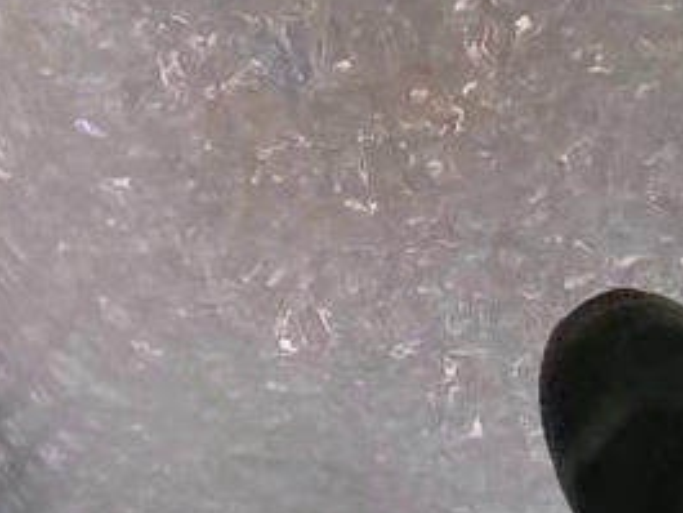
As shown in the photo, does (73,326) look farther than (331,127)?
Yes

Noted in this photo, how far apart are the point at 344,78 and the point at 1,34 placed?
5.2 centimetres

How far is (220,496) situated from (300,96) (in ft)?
0.335

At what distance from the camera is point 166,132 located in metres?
0.161

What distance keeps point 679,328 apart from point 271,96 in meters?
0.078

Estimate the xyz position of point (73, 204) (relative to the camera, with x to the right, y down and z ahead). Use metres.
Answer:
(-0.045, -0.009, 0.173)

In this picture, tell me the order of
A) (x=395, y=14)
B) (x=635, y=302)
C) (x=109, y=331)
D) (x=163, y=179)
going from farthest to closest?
(x=109, y=331) > (x=163, y=179) > (x=395, y=14) > (x=635, y=302)

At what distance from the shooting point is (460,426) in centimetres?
20.1

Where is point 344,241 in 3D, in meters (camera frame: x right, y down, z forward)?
(0.000, -0.002, 0.173)

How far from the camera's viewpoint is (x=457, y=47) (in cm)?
14.9

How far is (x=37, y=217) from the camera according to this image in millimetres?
177

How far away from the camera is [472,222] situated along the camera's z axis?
0.555 feet

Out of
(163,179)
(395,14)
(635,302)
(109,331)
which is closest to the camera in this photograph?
(635,302)

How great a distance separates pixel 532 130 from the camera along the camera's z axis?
15.7 centimetres

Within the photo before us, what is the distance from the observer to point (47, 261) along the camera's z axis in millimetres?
183

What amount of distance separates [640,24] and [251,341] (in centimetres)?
8.4

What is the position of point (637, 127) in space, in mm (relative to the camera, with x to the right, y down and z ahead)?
(41, -18, 156)

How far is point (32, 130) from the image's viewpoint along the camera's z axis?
0.540ft

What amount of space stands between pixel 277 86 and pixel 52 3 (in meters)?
0.035

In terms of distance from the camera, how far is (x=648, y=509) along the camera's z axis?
86mm

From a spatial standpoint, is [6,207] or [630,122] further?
[6,207]

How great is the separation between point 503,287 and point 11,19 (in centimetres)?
8.9
